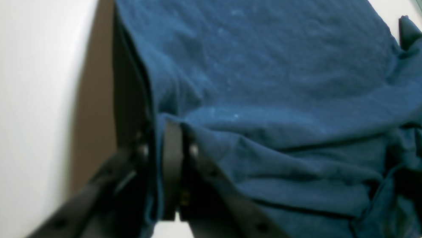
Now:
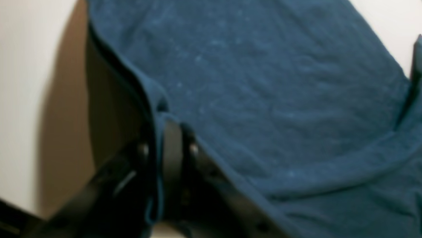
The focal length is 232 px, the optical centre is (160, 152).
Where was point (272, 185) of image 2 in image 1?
hidden
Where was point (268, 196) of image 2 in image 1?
hidden
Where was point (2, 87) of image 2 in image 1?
out of view
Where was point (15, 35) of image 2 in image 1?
out of view
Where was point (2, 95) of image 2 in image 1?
out of view
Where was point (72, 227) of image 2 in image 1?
on the gripper
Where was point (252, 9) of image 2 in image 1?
out of view
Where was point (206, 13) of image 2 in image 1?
out of view
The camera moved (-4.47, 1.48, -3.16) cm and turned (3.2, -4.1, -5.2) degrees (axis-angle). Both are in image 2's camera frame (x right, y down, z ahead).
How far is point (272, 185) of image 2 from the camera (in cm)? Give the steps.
Same point in image 1: hidden, so can't triangulate
Depth: about 22.2 cm
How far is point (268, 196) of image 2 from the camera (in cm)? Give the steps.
Same point in image 1: hidden, so can't triangulate
Depth: about 21.8 cm
